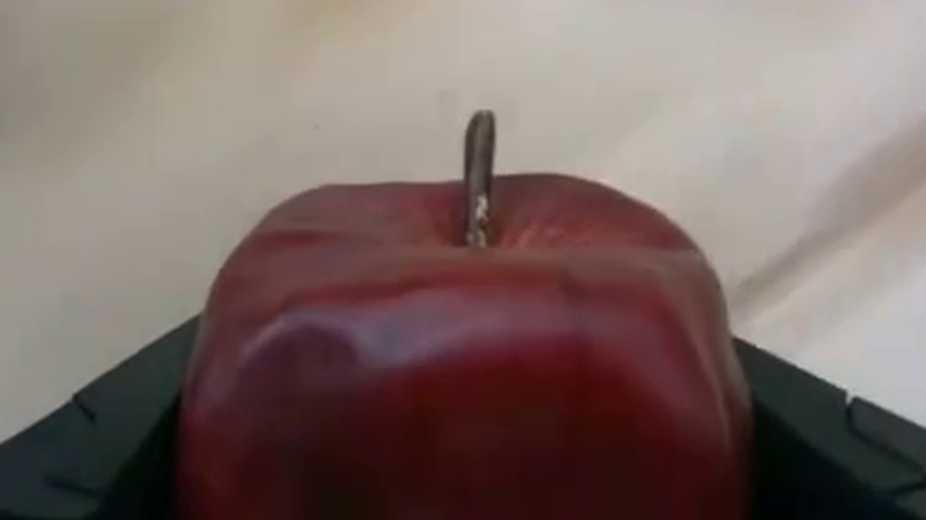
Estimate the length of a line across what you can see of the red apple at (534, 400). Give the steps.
Physical span: about 5.2 cm
Endpoints: (182, 400), (748, 400)
Apparent span = 748 - 182 = 566 px
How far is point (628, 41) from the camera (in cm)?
15.0
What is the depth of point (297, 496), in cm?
6.5
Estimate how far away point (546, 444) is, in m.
0.06
